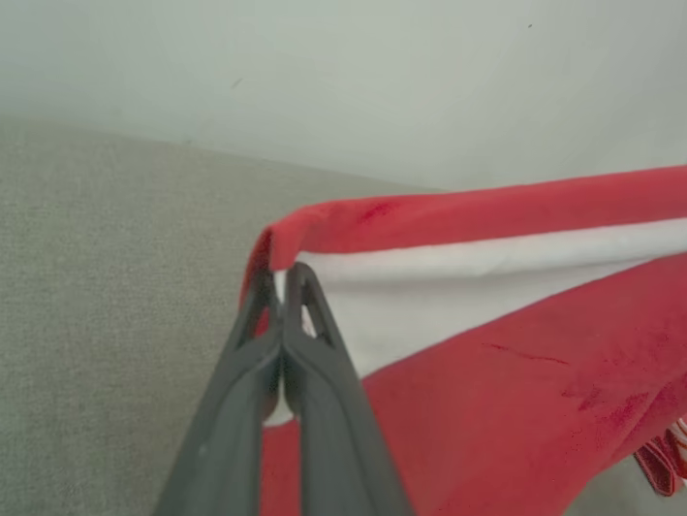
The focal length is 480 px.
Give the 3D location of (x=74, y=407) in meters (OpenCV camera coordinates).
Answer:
(-0.106, 0.059, 0.175)

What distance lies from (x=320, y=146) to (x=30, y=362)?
0.524 metres

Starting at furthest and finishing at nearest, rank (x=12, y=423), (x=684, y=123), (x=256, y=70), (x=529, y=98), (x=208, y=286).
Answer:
1. (x=684, y=123)
2. (x=529, y=98)
3. (x=256, y=70)
4. (x=208, y=286)
5. (x=12, y=423)

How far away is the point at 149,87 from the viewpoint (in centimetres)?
46.5

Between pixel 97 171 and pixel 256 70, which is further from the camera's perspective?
pixel 256 70

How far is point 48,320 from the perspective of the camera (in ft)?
0.633

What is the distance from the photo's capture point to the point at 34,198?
0.775ft

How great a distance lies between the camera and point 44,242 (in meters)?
0.218

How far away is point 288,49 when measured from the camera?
516mm

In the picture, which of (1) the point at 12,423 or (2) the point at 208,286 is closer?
(1) the point at 12,423

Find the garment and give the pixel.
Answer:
[527,359]

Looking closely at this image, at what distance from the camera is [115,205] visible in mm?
265

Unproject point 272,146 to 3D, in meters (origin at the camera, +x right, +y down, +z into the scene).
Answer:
(-0.094, -0.146, 0.610)

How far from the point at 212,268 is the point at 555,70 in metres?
0.717

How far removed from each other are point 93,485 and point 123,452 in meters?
0.016

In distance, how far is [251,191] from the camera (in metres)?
0.363

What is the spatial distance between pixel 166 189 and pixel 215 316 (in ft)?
0.359

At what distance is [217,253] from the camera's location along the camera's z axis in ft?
0.923
